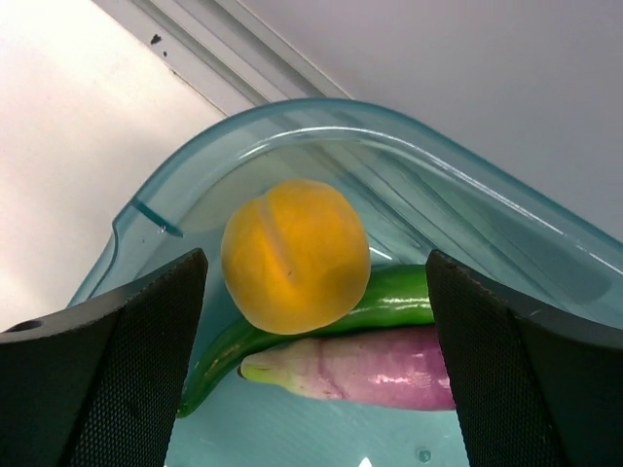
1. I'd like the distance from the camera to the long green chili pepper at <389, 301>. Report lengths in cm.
17.9
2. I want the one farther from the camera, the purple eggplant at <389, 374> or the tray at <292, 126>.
purple eggplant
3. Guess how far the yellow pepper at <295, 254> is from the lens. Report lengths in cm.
14.1
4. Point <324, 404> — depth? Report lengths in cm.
20.2
